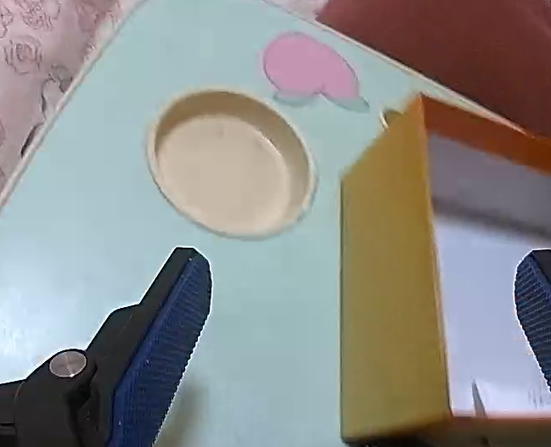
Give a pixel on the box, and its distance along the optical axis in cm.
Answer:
[387,285], 18.5 cm

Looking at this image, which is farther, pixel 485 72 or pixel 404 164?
pixel 485 72

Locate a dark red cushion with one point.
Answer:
(480, 13)

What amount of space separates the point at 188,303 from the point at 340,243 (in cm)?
13.3

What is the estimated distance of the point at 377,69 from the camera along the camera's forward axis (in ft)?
0.998

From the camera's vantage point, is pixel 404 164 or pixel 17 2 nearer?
pixel 404 164

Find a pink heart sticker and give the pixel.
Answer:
(308,69)

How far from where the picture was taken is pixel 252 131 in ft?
0.818

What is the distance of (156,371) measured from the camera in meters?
0.090

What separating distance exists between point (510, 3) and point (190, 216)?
28.8cm

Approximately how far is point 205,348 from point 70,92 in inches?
4.81

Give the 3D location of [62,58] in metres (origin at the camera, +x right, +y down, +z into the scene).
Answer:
(-0.142, -0.100, 0.308)

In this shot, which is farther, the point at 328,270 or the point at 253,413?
the point at 328,270

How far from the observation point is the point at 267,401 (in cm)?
18.5

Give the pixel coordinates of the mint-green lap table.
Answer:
(219,321)

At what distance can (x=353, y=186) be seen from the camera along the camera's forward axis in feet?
0.763

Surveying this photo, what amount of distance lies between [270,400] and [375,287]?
0.058m

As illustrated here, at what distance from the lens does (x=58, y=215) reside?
18.8 cm

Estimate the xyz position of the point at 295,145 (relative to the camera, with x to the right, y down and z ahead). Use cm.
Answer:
(0.9, -3.7, 25.0)

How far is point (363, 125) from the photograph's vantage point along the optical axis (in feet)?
0.904

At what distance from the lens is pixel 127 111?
0.729 feet
